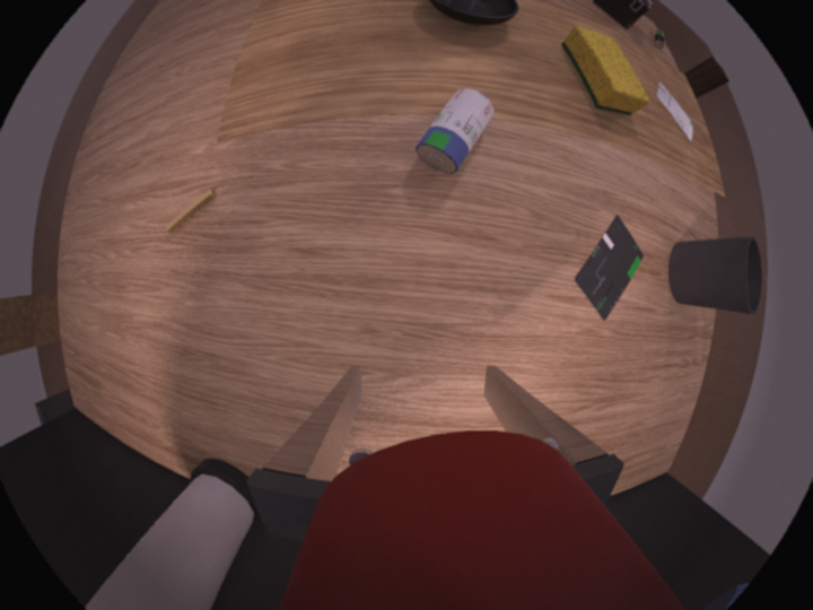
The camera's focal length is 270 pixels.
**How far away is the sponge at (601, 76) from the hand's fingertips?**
12.4 in

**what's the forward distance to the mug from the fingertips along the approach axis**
1.1 in

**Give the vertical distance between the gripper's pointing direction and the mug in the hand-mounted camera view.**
2.6 in up

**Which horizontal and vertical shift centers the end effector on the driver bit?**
7.5 in left; 4.4 in up

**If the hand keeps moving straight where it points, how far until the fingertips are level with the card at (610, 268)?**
2.8 in

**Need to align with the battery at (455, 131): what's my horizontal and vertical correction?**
0.9 in right; 5.8 in up

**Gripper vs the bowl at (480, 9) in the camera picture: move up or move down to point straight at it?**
up

